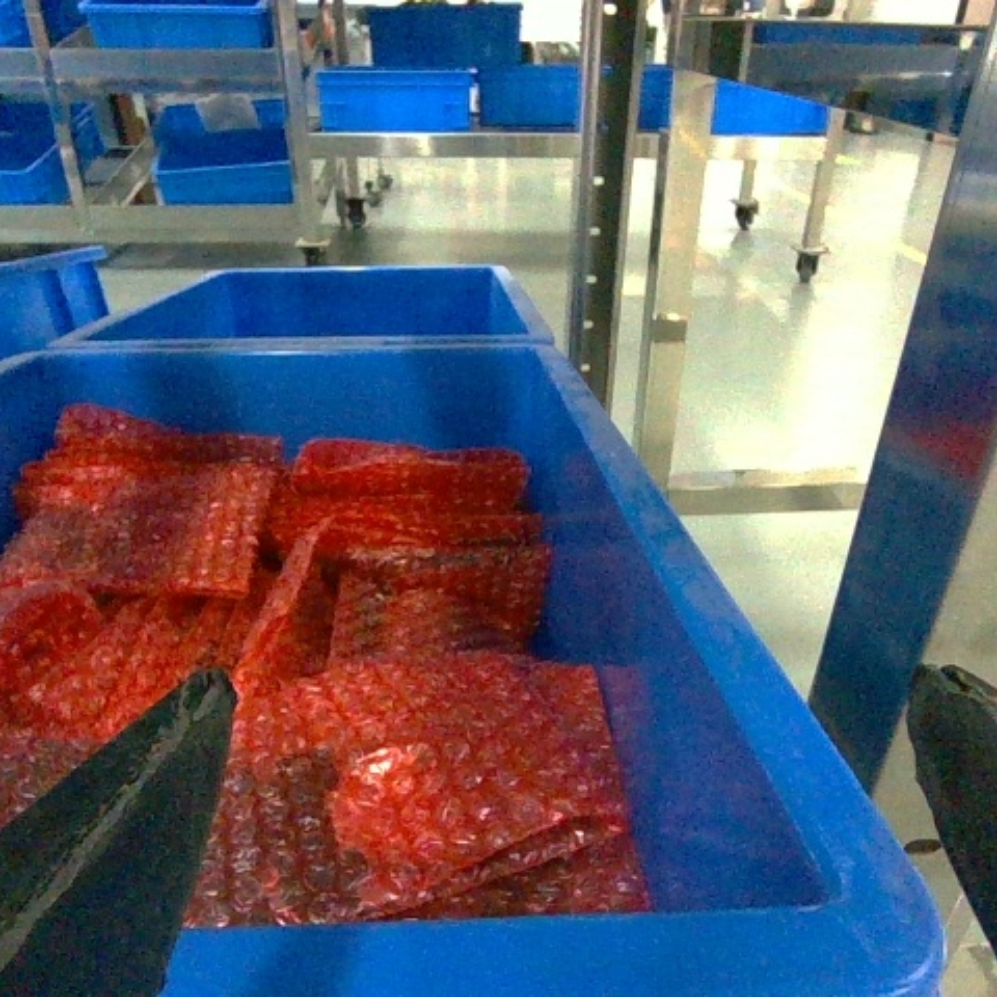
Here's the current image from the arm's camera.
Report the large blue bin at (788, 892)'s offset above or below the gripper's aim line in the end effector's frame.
0.060 meters down
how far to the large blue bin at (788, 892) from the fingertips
about 0.076 meters
